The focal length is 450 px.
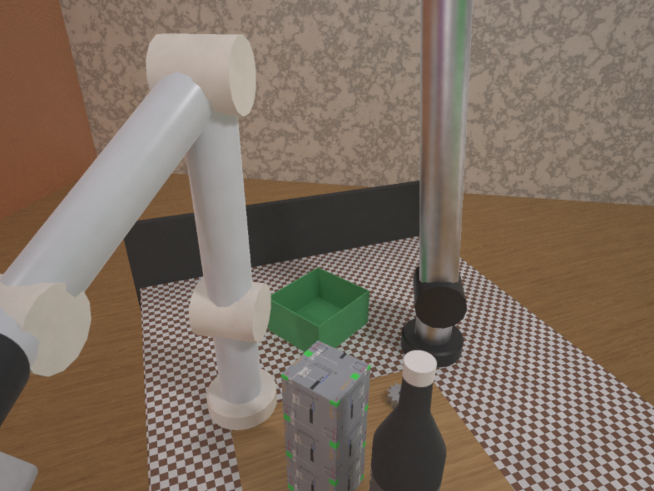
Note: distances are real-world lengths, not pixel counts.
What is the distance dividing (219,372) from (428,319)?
0.363 m

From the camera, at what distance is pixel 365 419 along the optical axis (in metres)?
0.576

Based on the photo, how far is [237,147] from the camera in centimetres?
54.4

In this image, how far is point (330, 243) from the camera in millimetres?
1203

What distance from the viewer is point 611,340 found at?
2177mm

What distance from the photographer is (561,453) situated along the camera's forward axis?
0.676 meters

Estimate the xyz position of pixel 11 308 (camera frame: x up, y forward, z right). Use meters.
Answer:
(-0.053, 0.382, -0.267)

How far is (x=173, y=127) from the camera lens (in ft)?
1.525

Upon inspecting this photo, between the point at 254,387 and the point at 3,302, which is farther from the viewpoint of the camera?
the point at 254,387

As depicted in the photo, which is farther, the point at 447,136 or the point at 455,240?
the point at 455,240

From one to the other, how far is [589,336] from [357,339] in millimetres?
1801

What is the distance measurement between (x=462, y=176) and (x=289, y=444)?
458 millimetres

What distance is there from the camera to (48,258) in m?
0.410

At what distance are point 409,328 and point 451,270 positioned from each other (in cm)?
17.4

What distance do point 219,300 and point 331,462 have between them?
0.252 meters

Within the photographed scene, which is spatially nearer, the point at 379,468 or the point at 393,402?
the point at 379,468

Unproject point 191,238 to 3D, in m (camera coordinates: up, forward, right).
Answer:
(0.016, 1.054, -0.315)

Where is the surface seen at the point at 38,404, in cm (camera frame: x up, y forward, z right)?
(-64.0, 182.7, -116.3)

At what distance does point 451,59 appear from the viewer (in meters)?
0.608

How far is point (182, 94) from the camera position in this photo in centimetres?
47.0

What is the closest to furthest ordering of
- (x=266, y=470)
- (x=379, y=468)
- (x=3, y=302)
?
(x=3, y=302) < (x=379, y=468) < (x=266, y=470)

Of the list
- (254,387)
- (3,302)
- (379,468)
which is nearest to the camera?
(3,302)

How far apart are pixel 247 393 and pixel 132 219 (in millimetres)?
366
